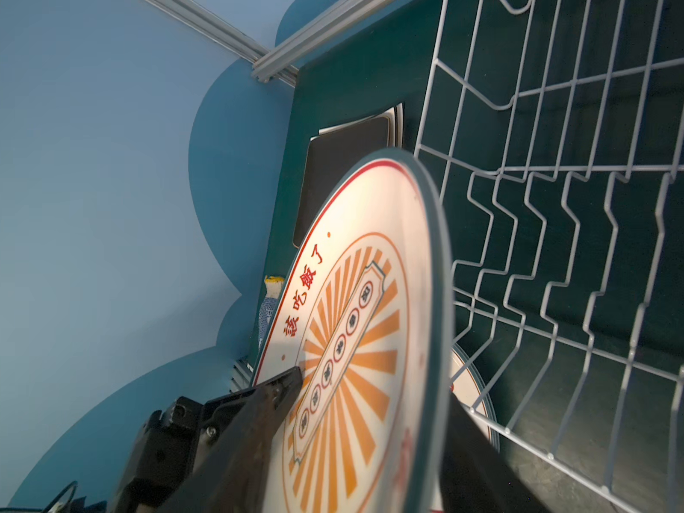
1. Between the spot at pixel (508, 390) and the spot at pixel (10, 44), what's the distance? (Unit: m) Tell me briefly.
The distance from the spot at pixel (508, 390) to the spot at pixel (10, 44) is 0.854 m.
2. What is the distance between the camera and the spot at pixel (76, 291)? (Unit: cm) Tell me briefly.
From where the picture was taken, the spot at pixel (76, 291) is about 55.7 cm away.
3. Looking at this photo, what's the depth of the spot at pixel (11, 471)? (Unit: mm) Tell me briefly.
The spot at pixel (11, 471) has a depth from the camera of 549 mm.
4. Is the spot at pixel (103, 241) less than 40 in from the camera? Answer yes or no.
yes
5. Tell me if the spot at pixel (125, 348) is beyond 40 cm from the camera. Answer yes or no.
yes
